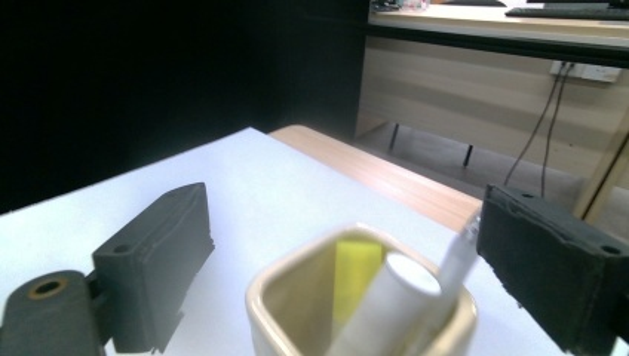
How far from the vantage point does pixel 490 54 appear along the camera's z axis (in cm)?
116.7

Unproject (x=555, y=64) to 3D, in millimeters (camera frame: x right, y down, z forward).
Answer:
(790, -370, 1046)

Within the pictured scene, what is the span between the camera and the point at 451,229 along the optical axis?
1.179 ft

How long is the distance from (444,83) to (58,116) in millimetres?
1285

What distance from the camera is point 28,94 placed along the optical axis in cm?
52.3

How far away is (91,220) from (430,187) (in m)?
0.411

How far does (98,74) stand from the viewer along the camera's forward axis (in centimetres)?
58.2

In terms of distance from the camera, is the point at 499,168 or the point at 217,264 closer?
the point at 217,264

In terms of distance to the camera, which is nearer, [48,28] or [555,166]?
[48,28]

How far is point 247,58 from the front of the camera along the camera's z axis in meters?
0.803

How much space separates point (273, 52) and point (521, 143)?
976mm

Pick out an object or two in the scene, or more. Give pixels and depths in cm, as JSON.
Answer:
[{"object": "white cylinder", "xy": [386, 295], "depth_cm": 12.8}, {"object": "cup", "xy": [356, 312], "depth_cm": 13.9}]

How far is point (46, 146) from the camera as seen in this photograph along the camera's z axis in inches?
22.20

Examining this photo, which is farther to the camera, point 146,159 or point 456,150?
point 456,150

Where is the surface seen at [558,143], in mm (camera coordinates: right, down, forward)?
(867, -122, 1134)

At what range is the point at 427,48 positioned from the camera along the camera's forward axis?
4.324ft

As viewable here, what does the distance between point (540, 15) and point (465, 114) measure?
414 mm

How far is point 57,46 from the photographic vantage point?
1.735 feet
